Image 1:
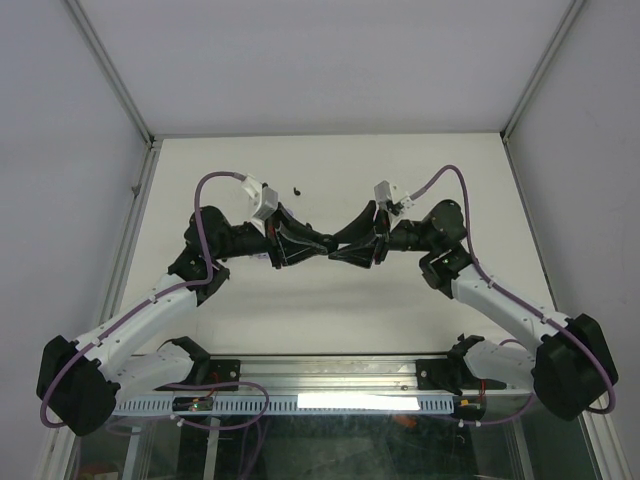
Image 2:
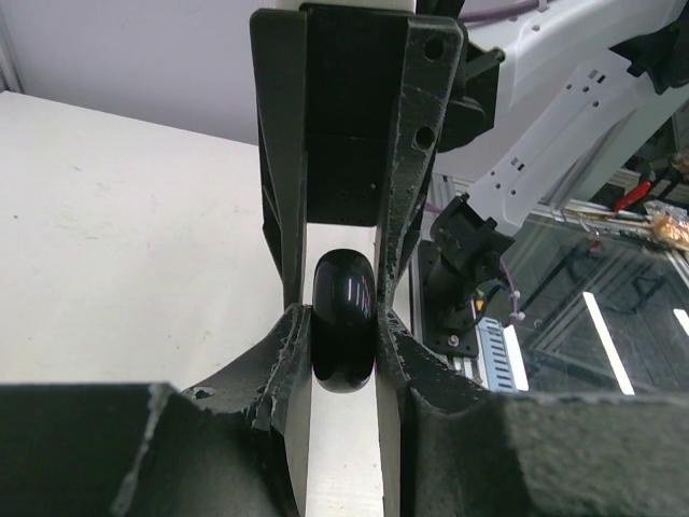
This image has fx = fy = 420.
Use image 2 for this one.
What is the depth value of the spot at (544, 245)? Approximately 28.4 inches
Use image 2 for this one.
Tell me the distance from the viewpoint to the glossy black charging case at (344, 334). Approximately 4.9 inches
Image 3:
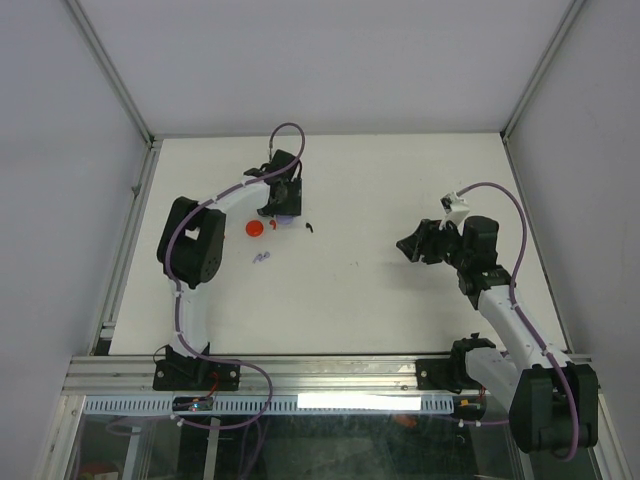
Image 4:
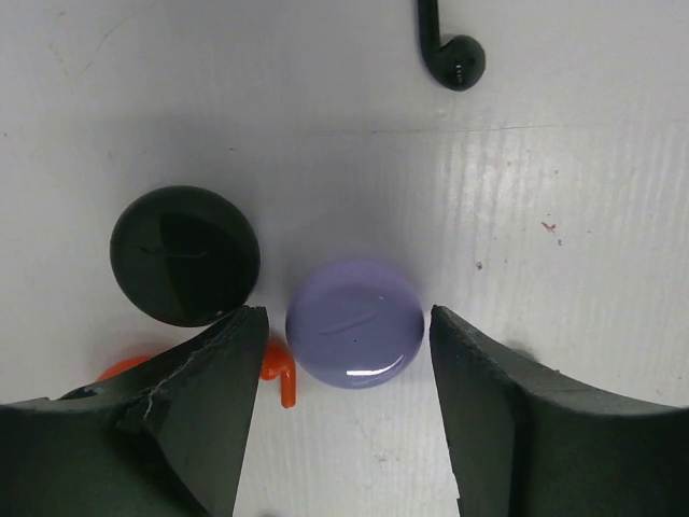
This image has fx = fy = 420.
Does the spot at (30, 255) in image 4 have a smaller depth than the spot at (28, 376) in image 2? Yep
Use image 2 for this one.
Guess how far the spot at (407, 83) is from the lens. Approximately 6.3 inches
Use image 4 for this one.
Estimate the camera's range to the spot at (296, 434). Approximately 7.2 inches
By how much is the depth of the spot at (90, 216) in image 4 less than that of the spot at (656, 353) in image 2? 17.5 inches
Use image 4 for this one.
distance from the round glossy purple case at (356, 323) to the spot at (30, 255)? Approximately 4.8 inches
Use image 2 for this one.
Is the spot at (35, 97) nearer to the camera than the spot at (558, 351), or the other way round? The spot at (558, 351)
